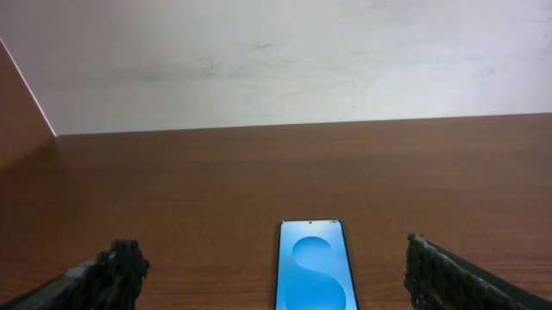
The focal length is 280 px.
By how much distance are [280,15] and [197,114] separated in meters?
0.271

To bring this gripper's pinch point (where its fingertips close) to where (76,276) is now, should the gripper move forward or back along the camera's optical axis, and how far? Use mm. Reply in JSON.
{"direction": "back", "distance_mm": 27}

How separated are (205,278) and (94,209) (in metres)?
0.230

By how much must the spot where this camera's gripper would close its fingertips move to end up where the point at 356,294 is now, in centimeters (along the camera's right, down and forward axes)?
(7.6, 9.8, 16.8)

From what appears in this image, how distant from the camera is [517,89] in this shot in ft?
1.871

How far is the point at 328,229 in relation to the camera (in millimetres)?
330

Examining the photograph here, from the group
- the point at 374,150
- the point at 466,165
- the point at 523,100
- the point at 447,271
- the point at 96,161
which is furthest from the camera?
the point at 523,100

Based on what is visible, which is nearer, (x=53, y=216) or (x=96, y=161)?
(x=53, y=216)

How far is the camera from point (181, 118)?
0.632 meters

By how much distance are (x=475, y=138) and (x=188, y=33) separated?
0.580 metres

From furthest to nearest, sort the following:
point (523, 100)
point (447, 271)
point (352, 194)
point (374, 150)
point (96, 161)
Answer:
point (523, 100)
point (96, 161)
point (374, 150)
point (352, 194)
point (447, 271)

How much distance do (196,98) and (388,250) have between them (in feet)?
1.575

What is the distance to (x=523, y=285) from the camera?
261 millimetres

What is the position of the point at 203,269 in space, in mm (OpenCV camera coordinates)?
(-79, 123, 302)

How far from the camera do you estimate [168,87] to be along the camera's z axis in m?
0.597

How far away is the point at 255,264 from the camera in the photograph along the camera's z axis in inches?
11.91

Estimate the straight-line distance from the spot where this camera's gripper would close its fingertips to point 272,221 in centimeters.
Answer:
26.9

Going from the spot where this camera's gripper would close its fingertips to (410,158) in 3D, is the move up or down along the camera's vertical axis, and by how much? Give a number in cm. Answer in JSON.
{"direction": "up", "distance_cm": 3.0}

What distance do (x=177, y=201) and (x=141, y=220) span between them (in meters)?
0.054

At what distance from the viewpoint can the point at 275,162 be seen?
1.609 ft

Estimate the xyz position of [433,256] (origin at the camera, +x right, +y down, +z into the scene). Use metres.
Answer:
(0.047, 0.030, 0.084)

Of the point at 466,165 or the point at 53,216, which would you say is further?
the point at 466,165

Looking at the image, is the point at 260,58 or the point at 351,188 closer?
the point at 351,188

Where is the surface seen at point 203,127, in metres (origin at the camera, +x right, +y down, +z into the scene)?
(-0.167, -0.064, 0.643)

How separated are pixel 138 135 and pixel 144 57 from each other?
0.176m

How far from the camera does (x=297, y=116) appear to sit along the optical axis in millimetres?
620

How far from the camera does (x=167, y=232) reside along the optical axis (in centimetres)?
35.5
